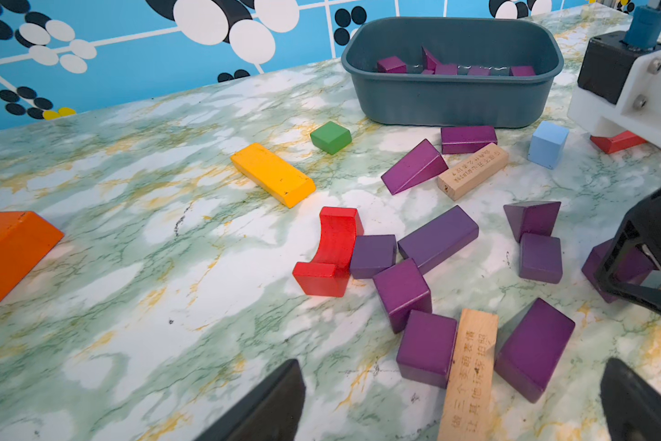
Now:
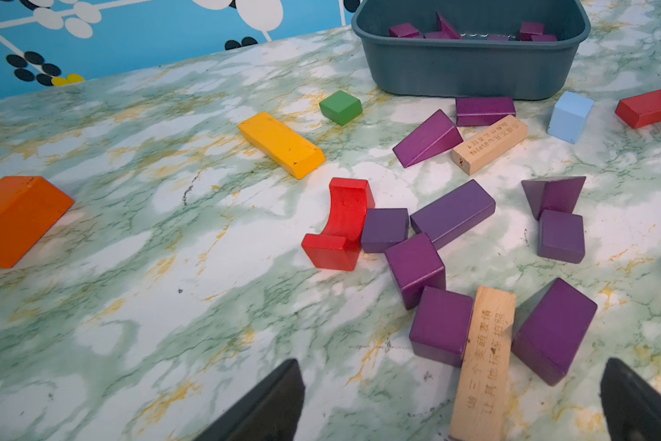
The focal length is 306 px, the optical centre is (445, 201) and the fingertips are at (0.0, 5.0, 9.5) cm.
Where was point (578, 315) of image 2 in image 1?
[557, 333]
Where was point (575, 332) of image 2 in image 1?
[554, 350]
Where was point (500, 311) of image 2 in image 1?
[483, 332]
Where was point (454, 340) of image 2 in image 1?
[439, 361]
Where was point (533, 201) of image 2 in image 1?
[514, 225]
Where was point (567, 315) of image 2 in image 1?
[546, 334]
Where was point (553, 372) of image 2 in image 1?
[533, 390]
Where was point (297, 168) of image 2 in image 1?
[288, 198]
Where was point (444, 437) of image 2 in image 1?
out of view
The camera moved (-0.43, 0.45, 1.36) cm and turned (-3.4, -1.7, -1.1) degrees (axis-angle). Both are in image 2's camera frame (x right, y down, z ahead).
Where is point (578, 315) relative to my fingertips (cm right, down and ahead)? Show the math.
Same point in image 1: (557, 333)
Lens distortion: small
Corrected for the turn = (557, 333) rotated by (3.4, 1.7, 1.1) degrees = (562, 315)
Parallax in x = 562 - 578 = -16 px
Pixels from centre = 562 - 445 = 117 px
Depth = (focal length * move right - pixels from centre * move ahead) / parallax = (306 * (-0.43) - 117 * 1.36) / (-16) = (-131.58 - 159.12) / (-16) = -290.7 / (-16) = 18.2 cm
Right of the camera ≈ 7.9 cm
Down from the camera ≈ 6.4 cm
Offset = (right, down, depth) - fingertips = (7.9, 6.4, 18.2) - (0.0, 5.0, 9.5) = (7.9, 1.4, 8.7) cm
Would the fingertips close on that exact spot? no
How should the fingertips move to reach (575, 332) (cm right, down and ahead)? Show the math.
Same point in image 1: (554, 350)
Lens distortion: small
Corrected for the turn = (554, 350) rotated by (3.4, 1.7, 1.1) degrees = (559, 332)
Parallax in x = 559 - 575 = -16 px
Pixels from centre = 559 - 445 = 114 px
Depth = (focal length * move right - pixels from centre * move ahead) / parallax = (306 * (-0.43) - 114 * 1.36) / (-16) = (-131.58 - 155.04) / (-16) = -286.62 / (-16) = 17.9 cm
Right of the camera ≈ 7.6 cm
Down from the camera ≈ 7.2 cm
Offset = (right, down, depth) - fingertips = (7.6, 7.2, 17.9) - (0.0, 5.0, 9.5) = (7.6, 2.2, 8.4) cm
Would the fingertips close on that exact spot? no
